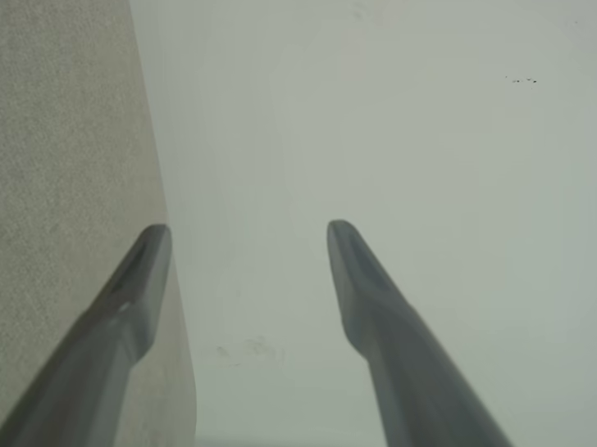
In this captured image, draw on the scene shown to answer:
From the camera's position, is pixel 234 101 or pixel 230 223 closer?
pixel 234 101

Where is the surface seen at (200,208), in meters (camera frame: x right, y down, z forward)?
(-0.178, -0.028, 0.712)

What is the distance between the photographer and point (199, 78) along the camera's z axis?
0.579m

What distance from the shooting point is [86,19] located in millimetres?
244

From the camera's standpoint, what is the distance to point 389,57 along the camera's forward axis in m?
0.580

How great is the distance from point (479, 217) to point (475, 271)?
132mm

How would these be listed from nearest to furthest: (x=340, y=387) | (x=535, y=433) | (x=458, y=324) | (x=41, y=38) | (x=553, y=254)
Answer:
1. (x=41, y=38)
2. (x=553, y=254)
3. (x=458, y=324)
4. (x=340, y=387)
5. (x=535, y=433)

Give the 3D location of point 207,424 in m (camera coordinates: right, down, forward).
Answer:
(-0.257, 0.561, 1.116)

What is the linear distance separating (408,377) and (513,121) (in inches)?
27.03

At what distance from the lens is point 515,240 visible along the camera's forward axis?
785 millimetres

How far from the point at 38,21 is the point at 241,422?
1.139m

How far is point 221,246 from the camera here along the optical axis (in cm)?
76.4

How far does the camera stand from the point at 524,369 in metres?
1.015

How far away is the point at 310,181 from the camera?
691 mm

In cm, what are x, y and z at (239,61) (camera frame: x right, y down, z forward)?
(-8.7, -23.6, 56.9)

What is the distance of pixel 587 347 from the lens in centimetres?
97.1

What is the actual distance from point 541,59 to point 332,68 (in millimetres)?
306

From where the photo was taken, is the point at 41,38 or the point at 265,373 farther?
the point at 265,373

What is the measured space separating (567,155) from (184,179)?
0.642m

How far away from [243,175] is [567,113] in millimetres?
524

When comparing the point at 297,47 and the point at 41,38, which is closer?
the point at 41,38

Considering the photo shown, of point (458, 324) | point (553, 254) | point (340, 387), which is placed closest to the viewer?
point (553, 254)

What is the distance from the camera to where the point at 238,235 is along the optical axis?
0.749 meters
